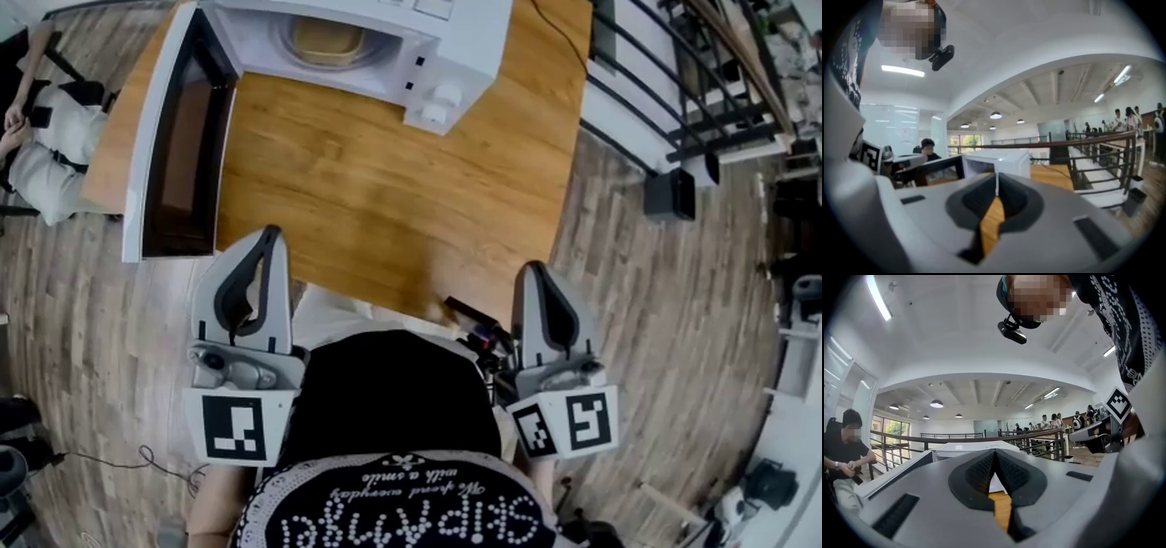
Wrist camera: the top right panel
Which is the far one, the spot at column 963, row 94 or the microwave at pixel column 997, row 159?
the spot at column 963, row 94
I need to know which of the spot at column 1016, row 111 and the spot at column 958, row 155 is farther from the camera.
the spot at column 1016, row 111
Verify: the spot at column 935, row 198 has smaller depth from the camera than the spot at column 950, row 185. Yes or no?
yes
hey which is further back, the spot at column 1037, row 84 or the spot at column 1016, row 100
the spot at column 1016, row 100
